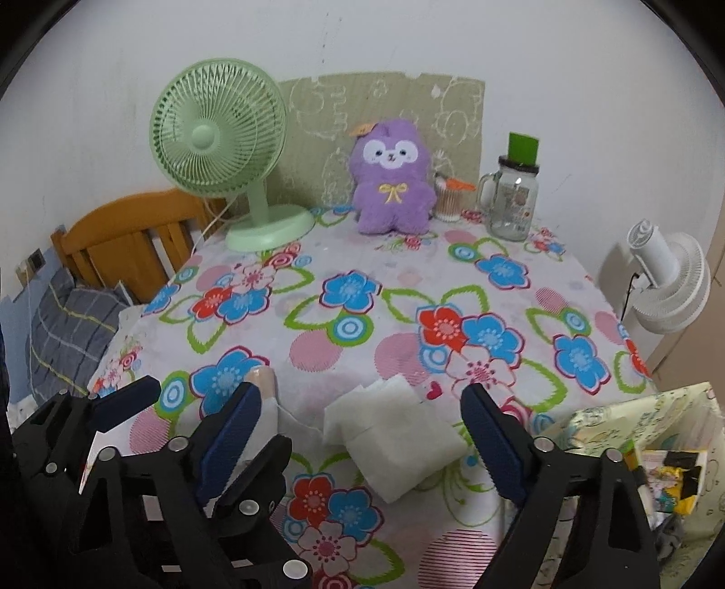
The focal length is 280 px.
Which is closer: the folded white cloth at x=392, y=437, the green desk fan at x=218, y=145? Answer: folded white cloth
Which is closer: pixel x=249, y=101, the purple plush toy at x=392, y=181? Answer: pixel x=249, y=101
Which is closer: pixel x=431, y=110, pixel x=550, y=306? Answer: pixel x=550, y=306
Which is closer: pixel x=393, y=290, pixel x=376, y=185? Answer: pixel x=393, y=290
What depth would a depth sensor at the camera report for pixel x=308, y=241? Give it in cm. Answer: 44.5
